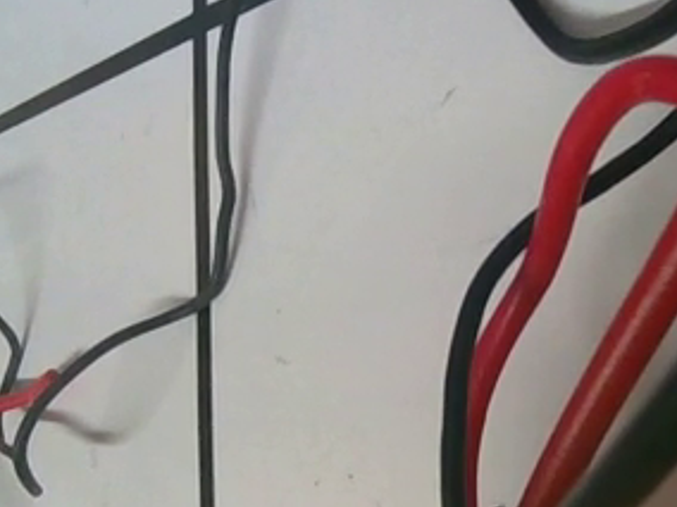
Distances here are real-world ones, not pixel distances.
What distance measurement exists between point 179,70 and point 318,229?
0.044 metres

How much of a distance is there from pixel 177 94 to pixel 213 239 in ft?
0.085

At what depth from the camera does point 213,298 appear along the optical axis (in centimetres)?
14.2

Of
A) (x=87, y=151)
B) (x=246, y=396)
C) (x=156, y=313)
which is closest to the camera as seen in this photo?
(x=246, y=396)

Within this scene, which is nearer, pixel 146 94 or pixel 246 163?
pixel 246 163

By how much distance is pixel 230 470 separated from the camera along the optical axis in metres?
0.137

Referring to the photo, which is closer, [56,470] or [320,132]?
[320,132]

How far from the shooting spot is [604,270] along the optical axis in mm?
90

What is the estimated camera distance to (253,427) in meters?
0.133

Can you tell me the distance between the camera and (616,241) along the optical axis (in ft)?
0.293

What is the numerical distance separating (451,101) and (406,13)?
1.4 cm

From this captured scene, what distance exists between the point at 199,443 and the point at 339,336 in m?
0.036

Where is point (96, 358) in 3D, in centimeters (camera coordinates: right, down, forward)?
(-4.1, 1.8, 16.9)

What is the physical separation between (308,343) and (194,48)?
54 mm

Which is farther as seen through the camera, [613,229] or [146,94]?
[146,94]

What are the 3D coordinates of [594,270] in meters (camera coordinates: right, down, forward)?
(0.025, 0.002, 0.091)

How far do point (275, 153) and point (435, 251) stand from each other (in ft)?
0.113

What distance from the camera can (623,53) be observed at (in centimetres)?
9.0

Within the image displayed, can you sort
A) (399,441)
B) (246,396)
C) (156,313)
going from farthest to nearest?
(156,313), (246,396), (399,441)

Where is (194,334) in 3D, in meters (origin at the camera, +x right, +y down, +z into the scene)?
(-0.021, 0.012, 0.146)

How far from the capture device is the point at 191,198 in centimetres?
14.9

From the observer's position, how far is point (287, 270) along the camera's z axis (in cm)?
13.0

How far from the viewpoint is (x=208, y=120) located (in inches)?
5.77
